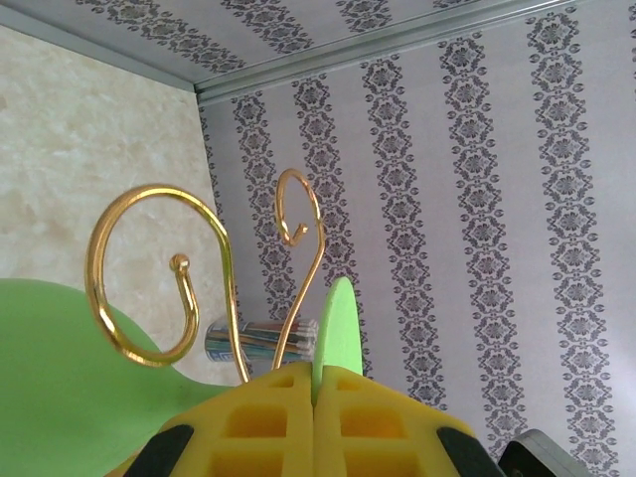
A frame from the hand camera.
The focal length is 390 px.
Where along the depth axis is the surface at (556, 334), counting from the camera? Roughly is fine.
around 667 millimetres

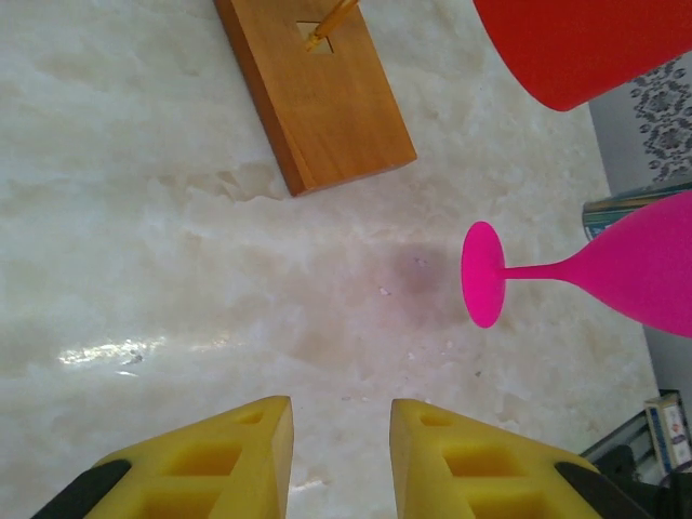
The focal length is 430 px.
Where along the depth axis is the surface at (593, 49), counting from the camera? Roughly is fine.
around 123 millimetres

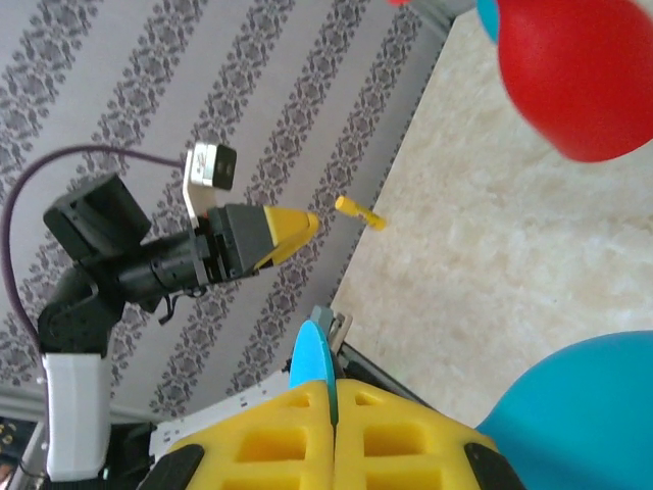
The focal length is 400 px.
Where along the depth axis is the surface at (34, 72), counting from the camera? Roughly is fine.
around 613 millimetres

